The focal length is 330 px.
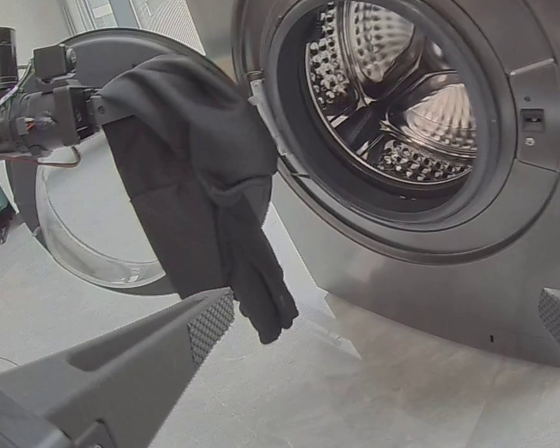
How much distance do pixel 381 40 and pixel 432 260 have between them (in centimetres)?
43.4

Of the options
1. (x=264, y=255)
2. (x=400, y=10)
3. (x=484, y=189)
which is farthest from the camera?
(x=264, y=255)

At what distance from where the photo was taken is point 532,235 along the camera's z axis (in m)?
0.287

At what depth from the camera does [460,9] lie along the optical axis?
7.84 inches

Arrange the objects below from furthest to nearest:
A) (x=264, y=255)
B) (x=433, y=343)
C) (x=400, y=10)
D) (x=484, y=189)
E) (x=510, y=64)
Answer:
(x=433, y=343) → (x=264, y=255) → (x=484, y=189) → (x=400, y=10) → (x=510, y=64)

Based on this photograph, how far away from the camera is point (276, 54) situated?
391 millimetres

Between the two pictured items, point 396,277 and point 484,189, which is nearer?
point 484,189

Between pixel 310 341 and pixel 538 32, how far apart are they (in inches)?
27.81

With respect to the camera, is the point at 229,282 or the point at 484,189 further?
the point at 229,282

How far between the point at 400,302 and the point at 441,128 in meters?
0.343

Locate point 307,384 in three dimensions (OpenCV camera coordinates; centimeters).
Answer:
(4.1, 32.0, 65.7)

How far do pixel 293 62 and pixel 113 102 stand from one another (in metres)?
0.253

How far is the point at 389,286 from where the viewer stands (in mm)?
571

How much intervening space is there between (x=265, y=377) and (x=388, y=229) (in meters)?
0.439

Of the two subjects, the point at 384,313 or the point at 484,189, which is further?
the point at 384,313

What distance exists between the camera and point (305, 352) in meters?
0.718

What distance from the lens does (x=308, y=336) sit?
0.746m

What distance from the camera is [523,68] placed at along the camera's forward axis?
0.193 m

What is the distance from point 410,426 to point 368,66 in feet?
2.262

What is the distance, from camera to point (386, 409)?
54.9cm

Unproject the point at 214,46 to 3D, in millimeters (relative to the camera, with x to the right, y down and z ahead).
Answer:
(-116, -267, 477)

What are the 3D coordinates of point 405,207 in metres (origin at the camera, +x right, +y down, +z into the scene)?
(0.174, -0.018, 0.446)

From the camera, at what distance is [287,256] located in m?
0.983
